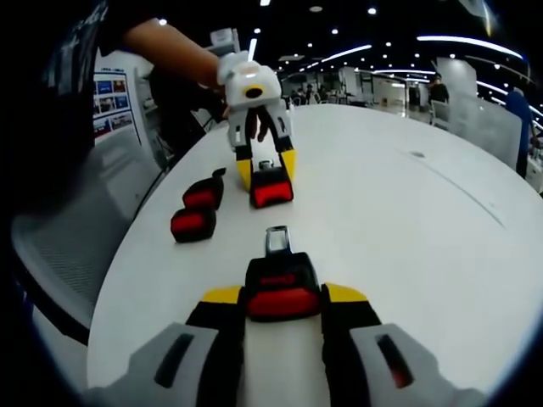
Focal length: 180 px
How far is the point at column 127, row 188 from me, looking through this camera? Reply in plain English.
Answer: Close to 27.8 cm.
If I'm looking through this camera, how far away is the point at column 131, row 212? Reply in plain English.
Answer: I'd say 27.2 cm.
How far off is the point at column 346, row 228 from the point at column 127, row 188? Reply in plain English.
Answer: 40.6 cm or so.
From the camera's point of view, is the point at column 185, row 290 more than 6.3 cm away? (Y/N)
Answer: Y
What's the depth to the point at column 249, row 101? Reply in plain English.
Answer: About 20.7 cm.
